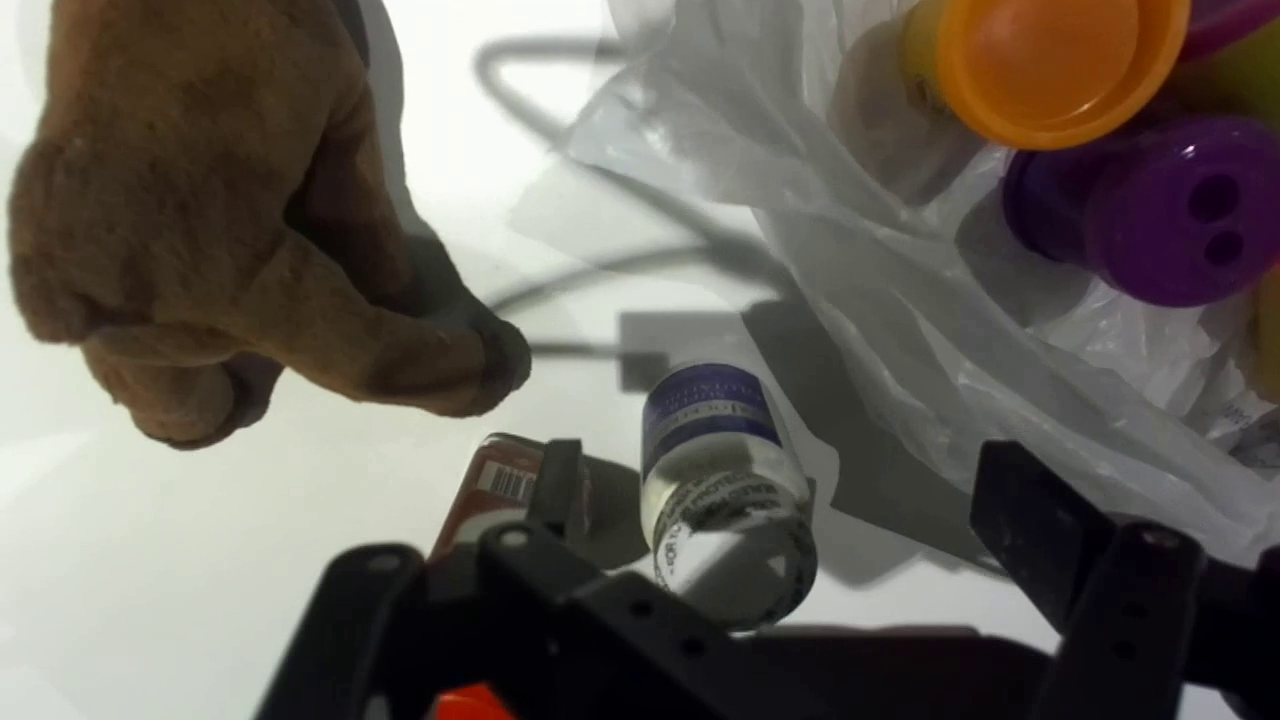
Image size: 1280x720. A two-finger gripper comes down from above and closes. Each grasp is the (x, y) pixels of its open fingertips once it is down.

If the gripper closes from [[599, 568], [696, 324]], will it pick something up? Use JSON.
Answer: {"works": false, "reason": "slips"}

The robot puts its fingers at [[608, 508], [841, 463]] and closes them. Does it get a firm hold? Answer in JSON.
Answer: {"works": true}

